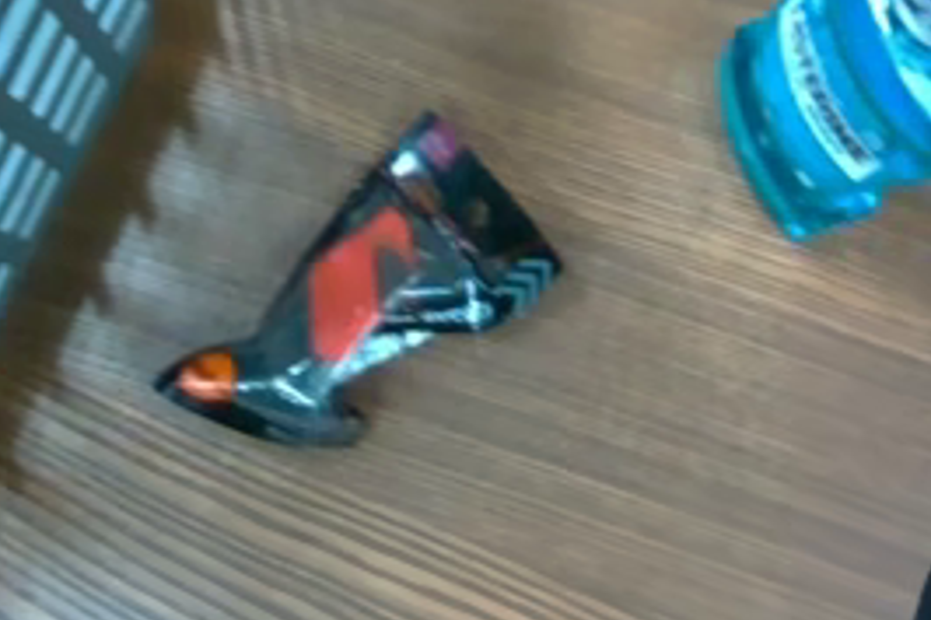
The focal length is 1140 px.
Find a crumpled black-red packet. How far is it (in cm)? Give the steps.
Position in the image: (362, 292)
Edge pixels: (252, 434), (499, 186)
Apparent span = √((499 - 252)² + (434 - 186)²) = 350 px
Actual span ≈ 12.3 cm
Distance from the camera = focal length × actual span / apparent span = 1140 × 12.3 / 350 = 40.1 cm
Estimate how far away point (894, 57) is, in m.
0.285
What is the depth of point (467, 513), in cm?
40.5
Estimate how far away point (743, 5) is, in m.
0.429
